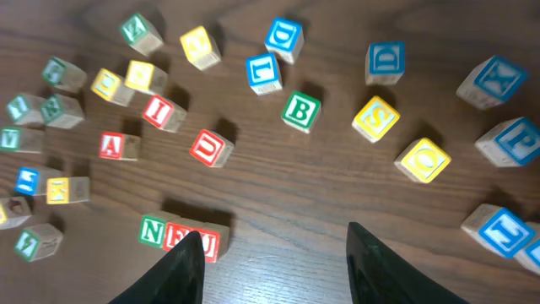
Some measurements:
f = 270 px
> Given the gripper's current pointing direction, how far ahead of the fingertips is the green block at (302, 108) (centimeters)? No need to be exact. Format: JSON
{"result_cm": 19}
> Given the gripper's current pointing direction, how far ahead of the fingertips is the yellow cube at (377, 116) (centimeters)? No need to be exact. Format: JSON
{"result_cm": 17}
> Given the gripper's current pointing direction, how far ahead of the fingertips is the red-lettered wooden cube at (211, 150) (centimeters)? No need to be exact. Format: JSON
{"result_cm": 18}
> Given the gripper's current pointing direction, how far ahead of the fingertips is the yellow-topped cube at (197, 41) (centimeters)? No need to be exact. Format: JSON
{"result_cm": 24}
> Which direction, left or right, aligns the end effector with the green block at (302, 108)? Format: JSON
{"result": "right"}
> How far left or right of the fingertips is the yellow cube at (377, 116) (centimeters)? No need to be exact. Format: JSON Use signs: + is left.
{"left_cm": -10}
